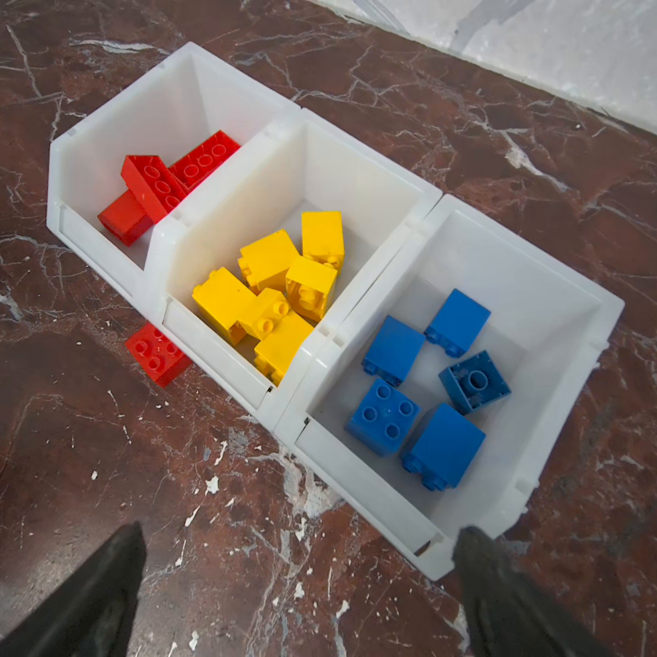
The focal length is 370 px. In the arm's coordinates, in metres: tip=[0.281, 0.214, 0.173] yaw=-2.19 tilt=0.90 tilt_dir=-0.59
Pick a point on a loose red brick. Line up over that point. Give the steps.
Loose red brick: at (158, 351)
Where the gripper would land: (298, 524)
Error right in the image ≈ -0.102 m
Error up in the image ≈ 0.107 m
Image right, in the arm's axes = (cos(yaw), sin(yaw)) = (cos(-2.19), sin(-2.19)) = (-0.580, -0.814)
Image up, in the arm's axes = (-sin(yaw), cos(yaw)) = (0.814, -0.580)
Move = error right * image right + error up * image up = -0.102 * (-0.580, -0.814) + 0.107 * (0.814, -0.580) = (0.146, 0.021) m
Target = tip + move = (0.281, 0.214) + (0.146, 0.021) = (0.427, 0.235) m
Distance to move = sqrt(0.146^2 + 0.021^2) = 0.148 m
Lined up to begin with (within 0.02 m)? 0.148 >= 0.02, so no
